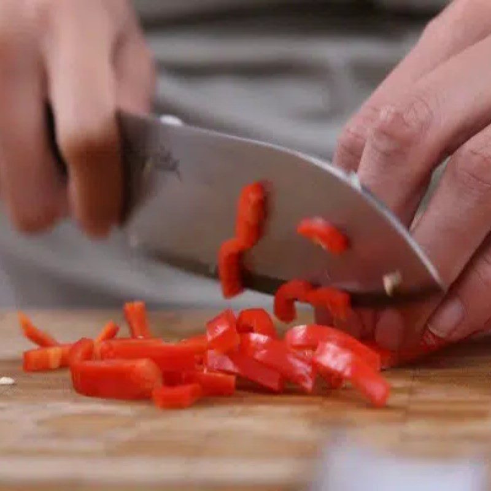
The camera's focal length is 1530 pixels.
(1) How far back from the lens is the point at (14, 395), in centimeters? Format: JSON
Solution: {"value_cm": 65.5}
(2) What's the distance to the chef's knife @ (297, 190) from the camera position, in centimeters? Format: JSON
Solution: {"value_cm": 65.8}
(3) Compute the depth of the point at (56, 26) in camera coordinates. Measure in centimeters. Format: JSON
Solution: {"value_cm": 75.6}
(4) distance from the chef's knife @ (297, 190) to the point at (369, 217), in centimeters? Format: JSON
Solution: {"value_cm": 4.2}
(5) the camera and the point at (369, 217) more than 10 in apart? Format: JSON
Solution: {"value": true}
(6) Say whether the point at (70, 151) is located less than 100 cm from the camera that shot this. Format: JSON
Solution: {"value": true}
